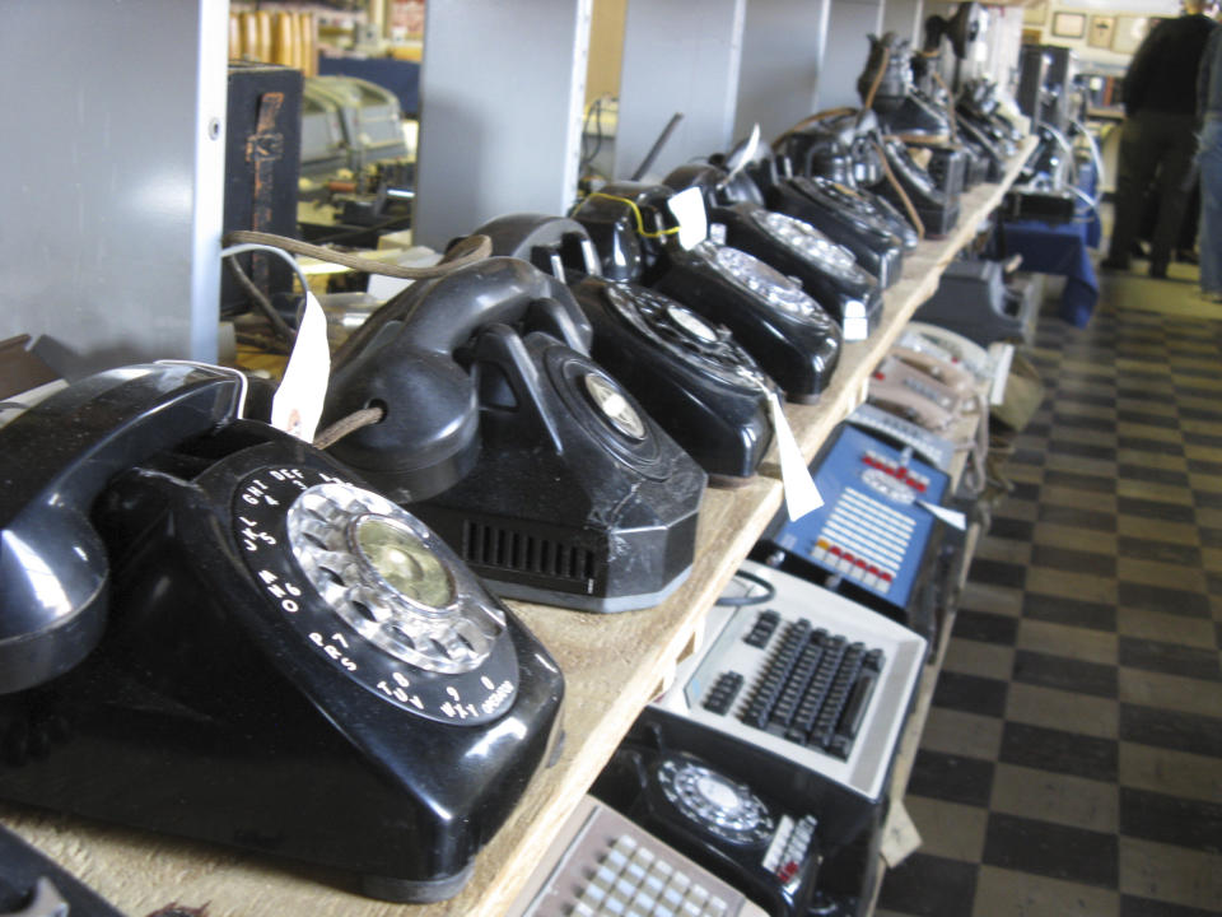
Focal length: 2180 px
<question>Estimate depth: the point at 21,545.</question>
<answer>738 mm</answer>
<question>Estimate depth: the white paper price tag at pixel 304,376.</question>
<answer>904 mm</answer>
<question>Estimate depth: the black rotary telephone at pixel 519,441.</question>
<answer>979 mm</answer>
